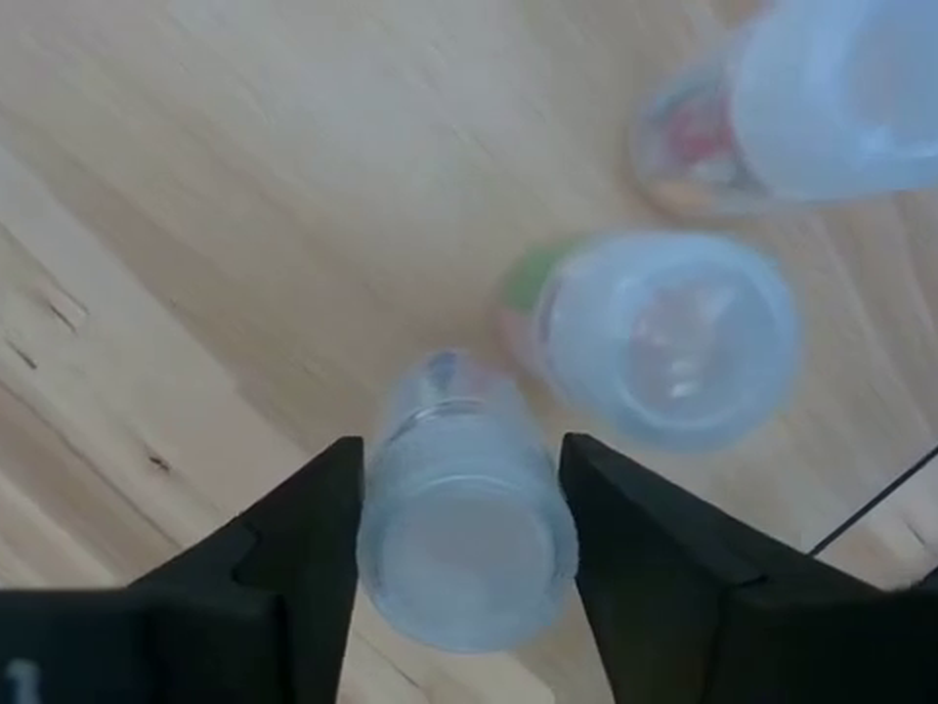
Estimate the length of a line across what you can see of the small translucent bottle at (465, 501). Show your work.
Physical span ≈ 2.8 cm
Edge pixels: (364, 501), (565, 501)
Apparent span = 565 - 364 = 201 px
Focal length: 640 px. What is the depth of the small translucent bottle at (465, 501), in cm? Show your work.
Distance = focal length * physical span / apparent span = 640 * 2.8 / 201 = 8.9 cm
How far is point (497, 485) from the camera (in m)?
0.087
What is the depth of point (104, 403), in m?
0.291
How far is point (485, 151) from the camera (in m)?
0.278
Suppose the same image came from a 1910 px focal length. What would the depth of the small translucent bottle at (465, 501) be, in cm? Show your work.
Distance = focal length * physical span / apparent span = 1910 * 2.8 / 201 = 26.6 cm
